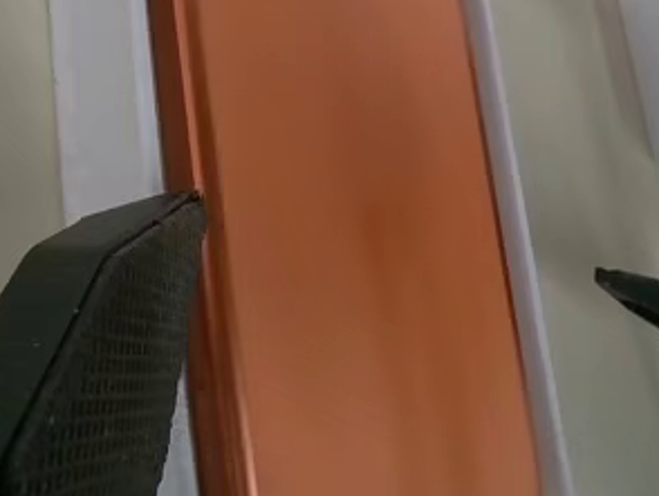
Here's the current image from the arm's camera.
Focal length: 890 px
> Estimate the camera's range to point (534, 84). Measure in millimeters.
250 millimeters.
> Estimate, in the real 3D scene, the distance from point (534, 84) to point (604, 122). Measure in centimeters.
5 centimeters.
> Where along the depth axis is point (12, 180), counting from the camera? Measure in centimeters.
12 centimeters.
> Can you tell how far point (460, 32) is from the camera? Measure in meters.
0.18 meters.
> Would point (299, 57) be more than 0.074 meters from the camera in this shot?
Yes.
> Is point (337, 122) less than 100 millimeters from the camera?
No.
